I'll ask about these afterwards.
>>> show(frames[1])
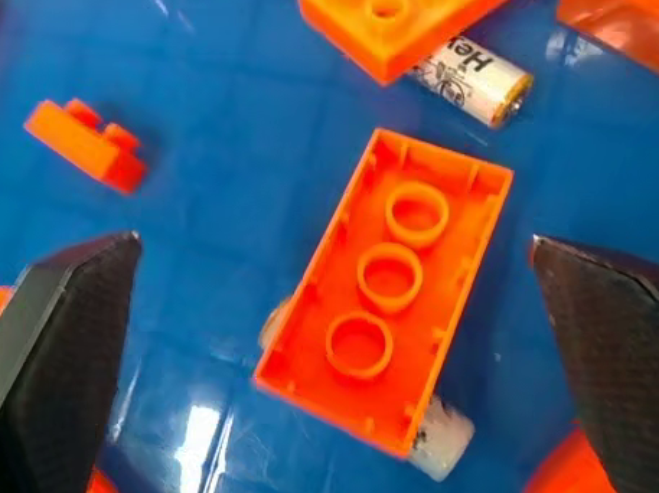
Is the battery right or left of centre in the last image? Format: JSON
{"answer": "right"}
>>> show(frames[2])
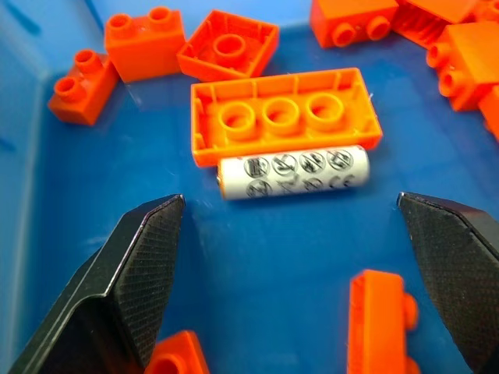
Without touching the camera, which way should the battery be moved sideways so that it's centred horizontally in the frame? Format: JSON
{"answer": "left"}
